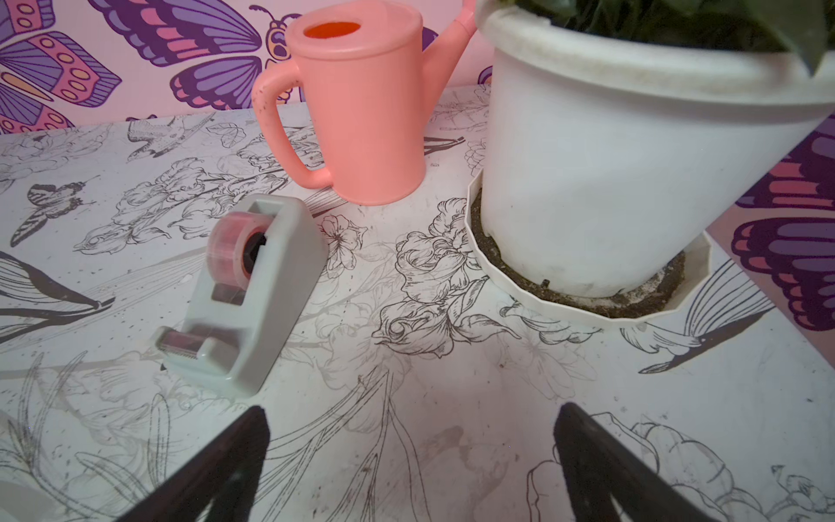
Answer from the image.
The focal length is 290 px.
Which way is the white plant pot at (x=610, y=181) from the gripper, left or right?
right
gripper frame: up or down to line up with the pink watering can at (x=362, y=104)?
up
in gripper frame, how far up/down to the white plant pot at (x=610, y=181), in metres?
0.058 up
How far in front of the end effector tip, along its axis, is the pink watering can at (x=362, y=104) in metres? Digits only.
0.164
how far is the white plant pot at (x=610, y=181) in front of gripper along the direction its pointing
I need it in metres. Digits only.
0.065
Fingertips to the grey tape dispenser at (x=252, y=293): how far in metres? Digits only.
0.125
